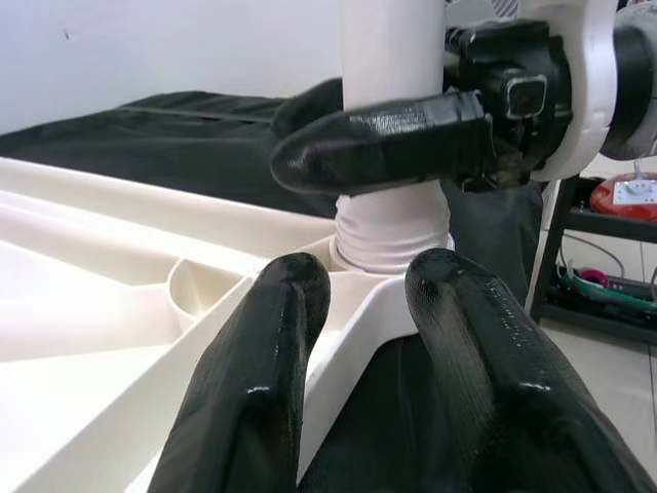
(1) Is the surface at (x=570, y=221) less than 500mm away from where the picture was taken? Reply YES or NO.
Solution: NO
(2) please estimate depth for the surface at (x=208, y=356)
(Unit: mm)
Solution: ~66mm
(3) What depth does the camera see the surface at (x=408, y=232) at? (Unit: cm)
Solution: ~16cm
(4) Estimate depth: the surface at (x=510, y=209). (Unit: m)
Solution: ~0.26m
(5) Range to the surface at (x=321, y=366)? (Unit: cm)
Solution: ~13cm
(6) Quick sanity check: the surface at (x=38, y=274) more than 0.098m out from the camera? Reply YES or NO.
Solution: YES
